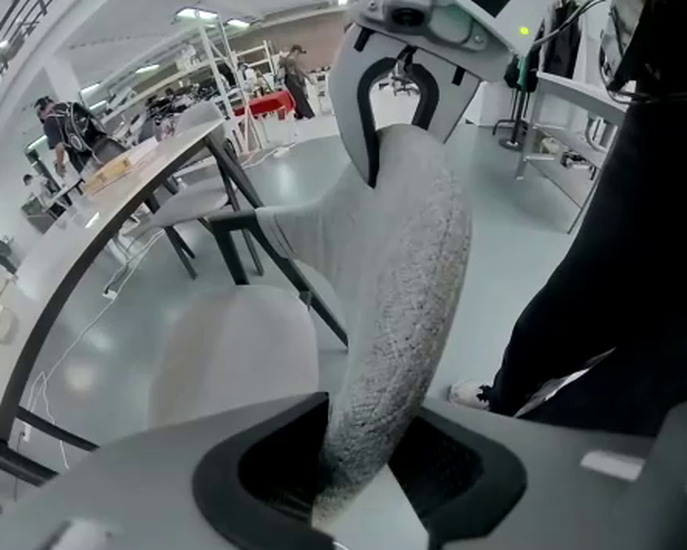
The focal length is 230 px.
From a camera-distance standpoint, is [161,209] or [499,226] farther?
[499,226]

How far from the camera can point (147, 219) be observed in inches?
80.71

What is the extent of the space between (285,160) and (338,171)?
2.350 feet

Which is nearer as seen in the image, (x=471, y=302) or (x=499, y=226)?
(x=471, y=302)

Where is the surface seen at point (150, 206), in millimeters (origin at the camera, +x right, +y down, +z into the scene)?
(-981, -347, 978)

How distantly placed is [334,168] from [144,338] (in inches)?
73.00

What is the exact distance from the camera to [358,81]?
0.418 ft

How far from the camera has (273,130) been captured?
118.48 inches

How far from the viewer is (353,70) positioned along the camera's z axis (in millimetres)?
124

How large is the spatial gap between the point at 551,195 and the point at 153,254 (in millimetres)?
3035

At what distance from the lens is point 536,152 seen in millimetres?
1647

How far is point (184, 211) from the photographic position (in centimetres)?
90.5

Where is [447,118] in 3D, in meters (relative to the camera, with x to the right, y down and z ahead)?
(0.072, -0.111, 0.137)

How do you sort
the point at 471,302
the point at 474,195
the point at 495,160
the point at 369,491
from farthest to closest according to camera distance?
the point at 495,160 → the point at 474,195 → the point at 471,302 → the point at 369,491

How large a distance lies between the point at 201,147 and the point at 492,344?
132.8cm

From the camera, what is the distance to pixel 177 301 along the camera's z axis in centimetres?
120.1

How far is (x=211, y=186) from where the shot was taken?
1.021 meters
